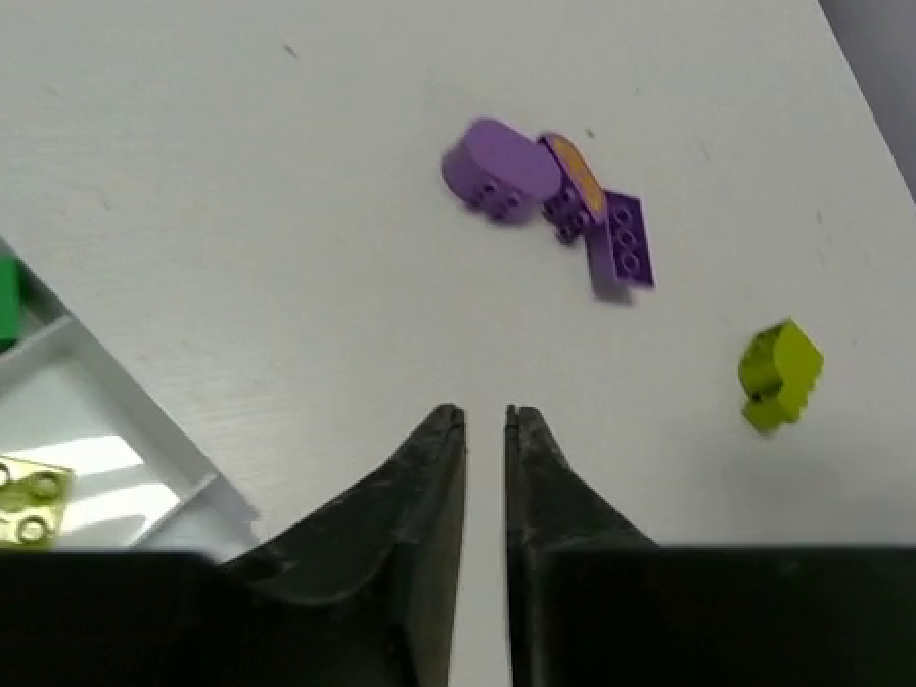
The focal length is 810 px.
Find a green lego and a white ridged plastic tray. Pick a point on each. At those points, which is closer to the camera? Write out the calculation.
Green lego: at (782, 364), depth ≈ 51.5 cm
White ridged plastic tray: at (54, 401), depth ≈ 31.3 cm
Comparison: 31.3 < 51.5
Closer: white ridged plastic tray
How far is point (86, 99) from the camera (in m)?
0.368
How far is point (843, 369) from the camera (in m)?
0.603
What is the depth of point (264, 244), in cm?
38.9
